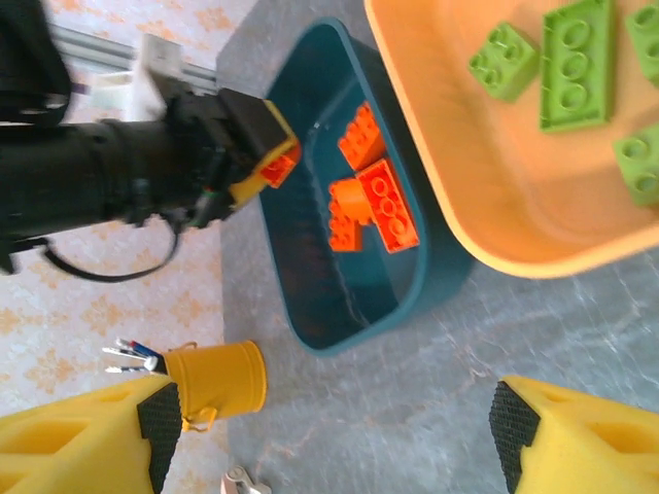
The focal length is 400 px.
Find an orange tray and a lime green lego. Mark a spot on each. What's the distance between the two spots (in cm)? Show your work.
Orange tray: pixel (536, 203), depth ≈ 22.9 cm
Lime green lego: pixel (505, 66), depth ≈ 22.8 cm
Difference across the image ≈ 8.0 cm
Depth difference = 22.9 − 22.8 = 0.1 cm
Total distance = √(difference across the image² + depth difference²) = √(8.0² + 0.1²) = 8.0 cm
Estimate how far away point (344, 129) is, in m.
0.379
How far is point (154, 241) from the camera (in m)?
0.642
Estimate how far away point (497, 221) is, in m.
0.214
